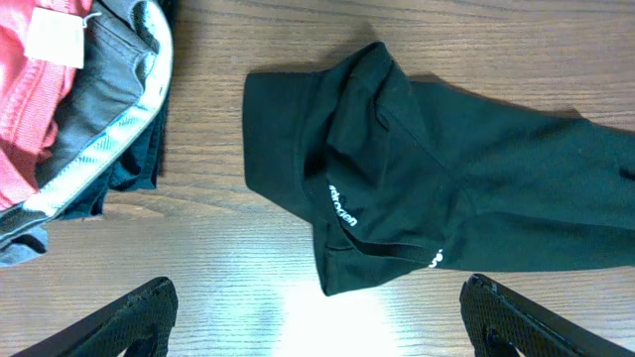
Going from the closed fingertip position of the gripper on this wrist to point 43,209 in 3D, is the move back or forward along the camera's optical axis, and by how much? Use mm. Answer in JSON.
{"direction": "forward", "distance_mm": 125}

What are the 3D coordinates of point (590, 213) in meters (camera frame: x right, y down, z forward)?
(0.286, 0.037, 0.337)

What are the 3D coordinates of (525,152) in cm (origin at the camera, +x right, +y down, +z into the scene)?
(21.9, -2.8, 34.2)

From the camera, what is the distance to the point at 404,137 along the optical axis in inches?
12.63

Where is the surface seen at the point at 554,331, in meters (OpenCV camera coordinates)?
(0.047, 0.031, 0.064)

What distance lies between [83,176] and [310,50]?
0.755 feet

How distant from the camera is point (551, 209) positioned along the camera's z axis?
33.8 centimetres

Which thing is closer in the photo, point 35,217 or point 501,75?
point 35,217

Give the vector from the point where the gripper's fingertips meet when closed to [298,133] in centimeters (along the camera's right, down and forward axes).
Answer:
(-2.0, -7.6, 20.6)

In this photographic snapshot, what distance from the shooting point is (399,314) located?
34.6 centimetres

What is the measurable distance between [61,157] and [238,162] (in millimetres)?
145

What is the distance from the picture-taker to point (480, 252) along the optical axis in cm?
33.5

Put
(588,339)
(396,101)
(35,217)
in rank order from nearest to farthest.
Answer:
(588,339) → (35,217) → (396,101)

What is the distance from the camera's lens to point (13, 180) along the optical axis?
195 mm

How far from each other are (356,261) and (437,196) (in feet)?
0.335

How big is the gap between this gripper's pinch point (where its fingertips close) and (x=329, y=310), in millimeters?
269

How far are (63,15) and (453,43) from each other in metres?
0.339

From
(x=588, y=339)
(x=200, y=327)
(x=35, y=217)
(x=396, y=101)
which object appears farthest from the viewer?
(x=200, y=327)

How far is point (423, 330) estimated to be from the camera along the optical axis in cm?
34.9

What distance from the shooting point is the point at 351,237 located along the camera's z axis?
0.299m

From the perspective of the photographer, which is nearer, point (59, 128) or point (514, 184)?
point (59, 128)

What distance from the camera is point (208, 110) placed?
32.7 cm

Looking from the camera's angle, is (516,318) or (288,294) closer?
(516,318)

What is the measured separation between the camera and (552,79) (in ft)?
1.140

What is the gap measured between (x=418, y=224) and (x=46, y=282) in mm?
375

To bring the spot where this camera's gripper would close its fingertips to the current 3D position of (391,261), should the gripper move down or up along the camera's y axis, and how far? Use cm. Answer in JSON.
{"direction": "down", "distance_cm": 4.7}

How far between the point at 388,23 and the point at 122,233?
13.75 inches
